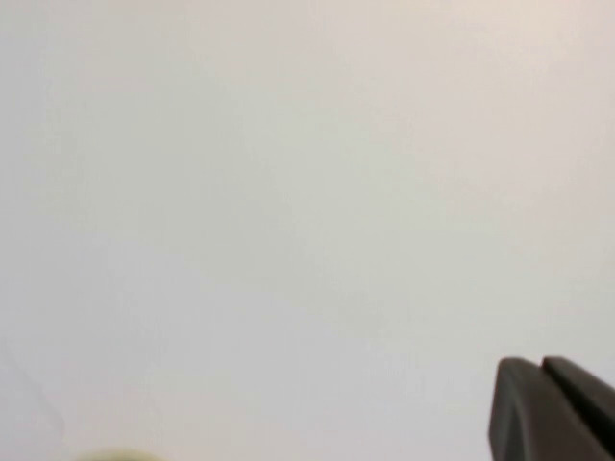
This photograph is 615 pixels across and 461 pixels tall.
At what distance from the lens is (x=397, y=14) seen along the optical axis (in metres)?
0.394

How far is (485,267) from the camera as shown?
0.416m

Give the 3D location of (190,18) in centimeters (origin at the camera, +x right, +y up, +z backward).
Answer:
(-7.6, 15.2, -40.6)

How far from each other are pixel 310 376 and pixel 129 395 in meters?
0.143

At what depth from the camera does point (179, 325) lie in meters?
0.444

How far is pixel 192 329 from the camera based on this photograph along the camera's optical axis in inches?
17.47

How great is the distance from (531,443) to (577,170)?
0.360 metres

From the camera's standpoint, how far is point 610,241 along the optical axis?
0.406m

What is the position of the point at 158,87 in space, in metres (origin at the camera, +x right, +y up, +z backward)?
(-0.101, 0.107, -0.416)

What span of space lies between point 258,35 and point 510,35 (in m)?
0.170

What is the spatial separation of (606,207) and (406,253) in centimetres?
13.8

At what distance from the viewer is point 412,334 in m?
0.428

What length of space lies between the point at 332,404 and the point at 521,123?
0.803 feet

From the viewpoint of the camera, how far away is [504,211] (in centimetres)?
40.9

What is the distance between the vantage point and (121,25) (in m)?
0.412

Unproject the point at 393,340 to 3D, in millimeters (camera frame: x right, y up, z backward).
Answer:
(69, -77, -430)

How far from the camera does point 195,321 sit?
1.452 ft

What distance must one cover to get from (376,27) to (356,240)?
0.148 meters
